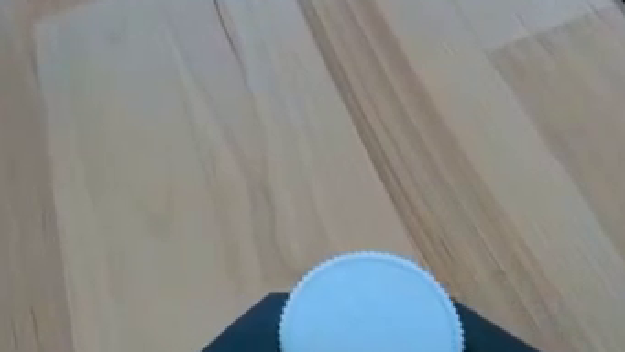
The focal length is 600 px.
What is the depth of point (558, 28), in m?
0.19
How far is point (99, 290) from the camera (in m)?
0.17
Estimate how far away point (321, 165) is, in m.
0.17
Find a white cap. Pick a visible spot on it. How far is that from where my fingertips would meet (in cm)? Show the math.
Where the fingertips would meet: pixel (364, 327), depth ≈ 11.0 cm
White cap: pixel (371, 330), depth ≈ 8.5 cm
Ahead = object depth - fingertip depth = 8.5 - 11.0 = -2.5 cm
Right of the fingertips ≈ -0.1 cm
Down from the fingertips ≈ -0.4 cm
Straight-line distance = √(ahead² + right² + down²) = √((-2.5)² + (-0.1)² + (-0.4)²) = 2.5 cm
